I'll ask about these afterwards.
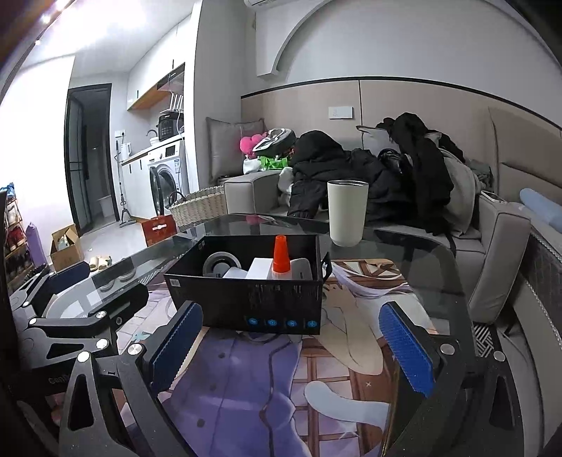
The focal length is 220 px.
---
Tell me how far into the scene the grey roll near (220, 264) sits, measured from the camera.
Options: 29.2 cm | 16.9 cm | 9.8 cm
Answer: 29.2 cm
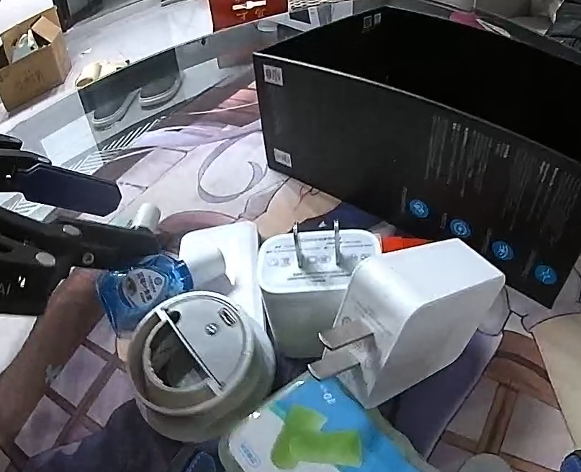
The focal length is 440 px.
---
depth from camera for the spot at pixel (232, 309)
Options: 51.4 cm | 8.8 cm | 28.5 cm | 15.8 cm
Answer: 15.8 cm
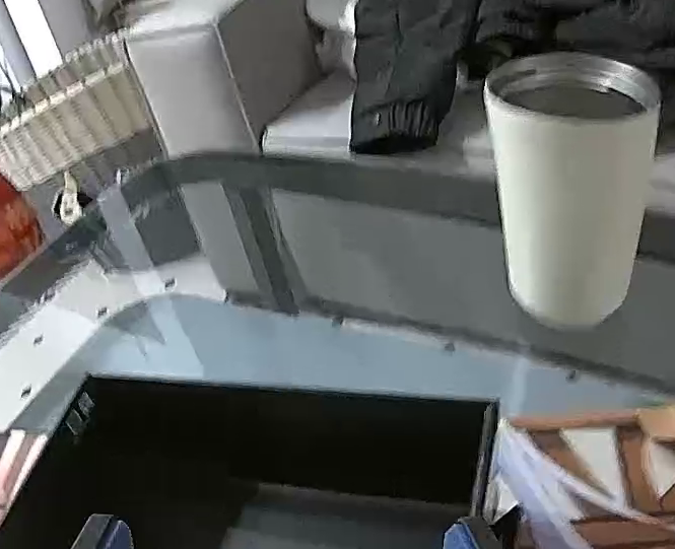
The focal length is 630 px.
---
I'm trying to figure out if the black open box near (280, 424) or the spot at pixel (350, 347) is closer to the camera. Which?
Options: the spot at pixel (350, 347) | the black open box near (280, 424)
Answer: the black open box near (280, 424)
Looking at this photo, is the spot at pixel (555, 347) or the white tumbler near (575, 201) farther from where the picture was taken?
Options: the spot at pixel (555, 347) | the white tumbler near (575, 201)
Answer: the spot at pixel (555, 347)
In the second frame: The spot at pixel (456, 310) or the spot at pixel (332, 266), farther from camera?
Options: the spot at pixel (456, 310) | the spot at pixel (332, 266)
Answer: the spot at pixel (332, 266)
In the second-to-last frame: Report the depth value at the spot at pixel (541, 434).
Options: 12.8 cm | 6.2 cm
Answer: 12.8 cm
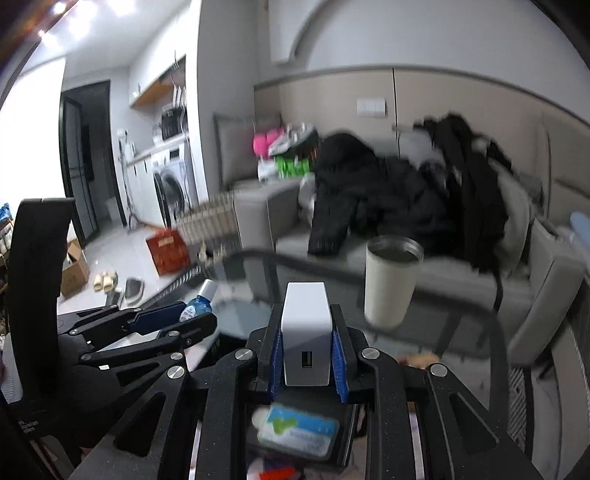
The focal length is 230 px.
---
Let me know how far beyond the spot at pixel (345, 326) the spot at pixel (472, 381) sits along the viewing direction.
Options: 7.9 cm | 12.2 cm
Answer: 12.2 cm
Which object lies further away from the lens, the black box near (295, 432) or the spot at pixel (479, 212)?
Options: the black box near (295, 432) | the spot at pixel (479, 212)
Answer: the spot at pixel (479, 212)
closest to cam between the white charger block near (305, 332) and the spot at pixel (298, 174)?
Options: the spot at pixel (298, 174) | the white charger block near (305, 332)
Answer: the white charger block near (305, 332)
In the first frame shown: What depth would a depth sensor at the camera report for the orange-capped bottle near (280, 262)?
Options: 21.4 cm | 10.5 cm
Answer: 21.4 cm
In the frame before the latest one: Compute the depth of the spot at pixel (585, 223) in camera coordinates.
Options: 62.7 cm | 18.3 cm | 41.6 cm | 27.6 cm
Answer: 27.6 cm
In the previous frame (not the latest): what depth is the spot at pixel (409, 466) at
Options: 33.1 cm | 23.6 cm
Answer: 23.6 cm
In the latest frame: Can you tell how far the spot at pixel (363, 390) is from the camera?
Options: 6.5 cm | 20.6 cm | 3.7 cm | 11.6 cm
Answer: 6.5 cm
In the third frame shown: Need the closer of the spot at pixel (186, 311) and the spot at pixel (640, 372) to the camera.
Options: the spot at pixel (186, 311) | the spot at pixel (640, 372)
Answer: the spot at pixel (640, 372)
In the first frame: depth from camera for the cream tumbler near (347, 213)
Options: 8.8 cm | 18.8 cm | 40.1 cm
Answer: 40.1 cm
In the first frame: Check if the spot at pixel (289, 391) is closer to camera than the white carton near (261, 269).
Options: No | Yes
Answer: Yes
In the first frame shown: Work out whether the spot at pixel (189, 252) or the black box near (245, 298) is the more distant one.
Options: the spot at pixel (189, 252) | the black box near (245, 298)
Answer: the spot at pixel (189, 252)
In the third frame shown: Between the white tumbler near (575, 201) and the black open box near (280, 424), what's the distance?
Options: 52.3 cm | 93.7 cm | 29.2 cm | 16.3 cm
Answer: 16.3 cm
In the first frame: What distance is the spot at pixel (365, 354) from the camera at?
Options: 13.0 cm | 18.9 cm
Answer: 18.9 cm
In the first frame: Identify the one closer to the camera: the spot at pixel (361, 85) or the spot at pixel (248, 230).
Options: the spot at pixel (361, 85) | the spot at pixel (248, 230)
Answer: the spot at pixel (248, 230)
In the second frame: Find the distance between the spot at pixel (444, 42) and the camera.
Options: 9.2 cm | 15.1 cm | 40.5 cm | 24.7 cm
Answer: 24.7 cm
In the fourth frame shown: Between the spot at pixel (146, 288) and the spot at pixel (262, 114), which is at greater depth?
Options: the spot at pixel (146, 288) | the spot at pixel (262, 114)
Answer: the spot at pixel (262, 114)
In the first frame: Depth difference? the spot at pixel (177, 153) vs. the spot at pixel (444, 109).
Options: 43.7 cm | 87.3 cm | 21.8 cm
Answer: 43.7 cm
